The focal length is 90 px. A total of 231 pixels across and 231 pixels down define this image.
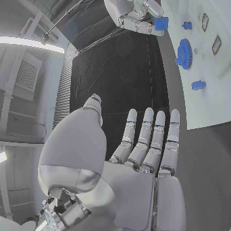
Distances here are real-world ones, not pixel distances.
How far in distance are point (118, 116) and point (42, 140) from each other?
211.2 centimetres

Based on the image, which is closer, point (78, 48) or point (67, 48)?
point (78, 48)

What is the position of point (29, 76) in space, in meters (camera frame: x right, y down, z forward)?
(-2.009, -0.723, 1.485)

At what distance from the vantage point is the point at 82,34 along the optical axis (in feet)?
3.633

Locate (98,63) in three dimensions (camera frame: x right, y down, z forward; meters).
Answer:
(-0.215, -0.543, 1.099)

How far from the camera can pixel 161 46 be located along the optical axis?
428 millimetres

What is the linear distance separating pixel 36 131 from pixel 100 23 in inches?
94.02

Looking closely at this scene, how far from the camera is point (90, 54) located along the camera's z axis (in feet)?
3.924

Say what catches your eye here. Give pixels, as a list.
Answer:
- gear (184,53)

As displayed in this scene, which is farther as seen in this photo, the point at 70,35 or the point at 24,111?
the point at 24,111

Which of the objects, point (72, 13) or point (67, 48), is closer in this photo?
point (72, 13)

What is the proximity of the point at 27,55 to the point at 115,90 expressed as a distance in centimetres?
220.6

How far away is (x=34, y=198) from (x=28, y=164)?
832mm

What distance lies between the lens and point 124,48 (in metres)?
0.908

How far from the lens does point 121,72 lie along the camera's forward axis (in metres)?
0.909

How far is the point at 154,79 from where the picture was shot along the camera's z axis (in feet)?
2.380

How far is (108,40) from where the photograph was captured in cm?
103.8

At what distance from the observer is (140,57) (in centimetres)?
80.1
